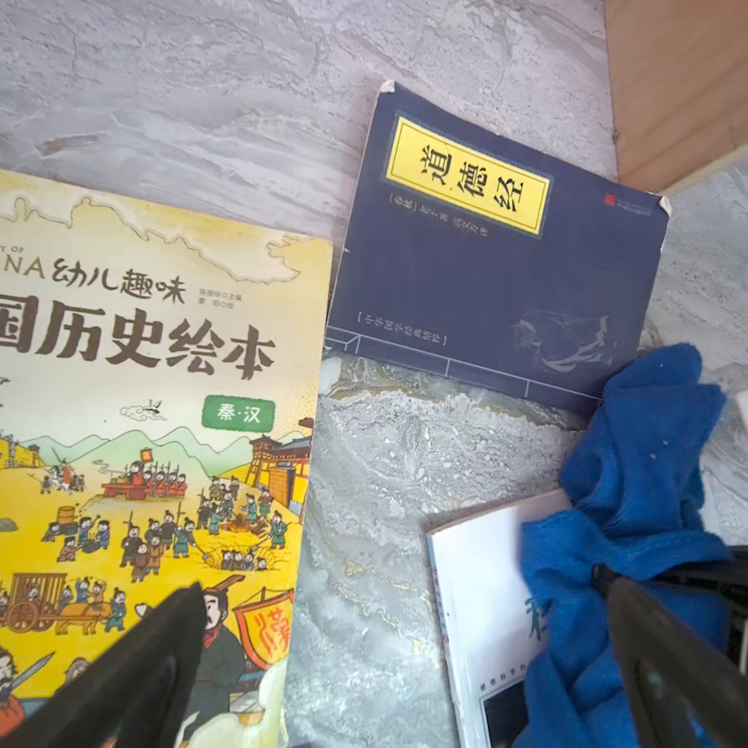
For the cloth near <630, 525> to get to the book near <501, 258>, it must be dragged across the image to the left.
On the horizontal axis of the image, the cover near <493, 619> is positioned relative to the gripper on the right.
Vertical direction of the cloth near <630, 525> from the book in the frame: down
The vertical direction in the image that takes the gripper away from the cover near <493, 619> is up.
